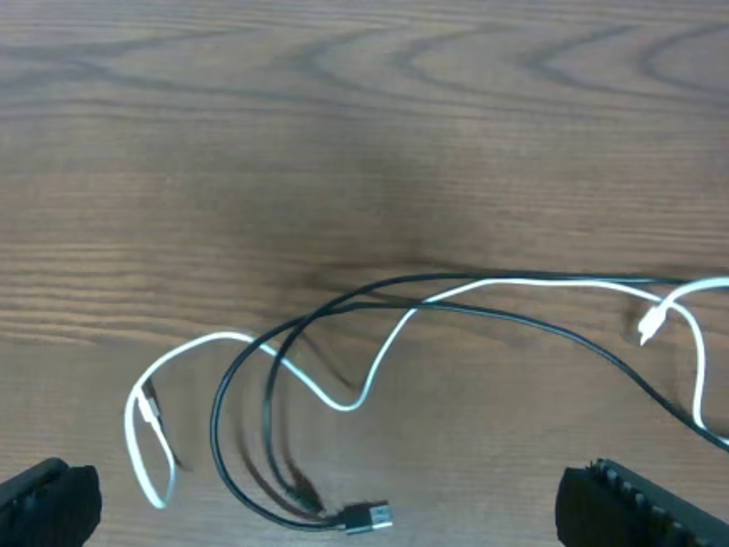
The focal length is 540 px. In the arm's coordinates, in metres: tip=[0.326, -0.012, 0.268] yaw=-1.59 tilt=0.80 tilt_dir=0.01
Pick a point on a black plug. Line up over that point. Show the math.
Black plug: at (367, 517)
Where the gripper would land: (337, 495)
Error right in the picture ≈ 0.019 m
Error up in the picture ≈ -0.013 m
Picture right, in the arm's axes = (cos(yaw), sin(yaw)) = (cos(-1.59), sin(-1.59)) = (-0.019, -1.000)
Picture up, in the arm's axes = (-sin(yaw), cos(yaw)) = (1.000, -0.019)
Move = error right × picture right + error up × picture up = 0.019 × (-0.019, -1.000) + (-0.013) × (1.000, -0.019) = (-0.013, -0.019) m
Target = tip + move = (0.326, -0.012) + (-0.013, -0.019) = (0.313, -0.031) m
Length of the move = √((-0.013)² + (-0.019)²) = 0.023 m
Lined up already (within 0.02 m)? 0.023 ≥ 0.02, so no
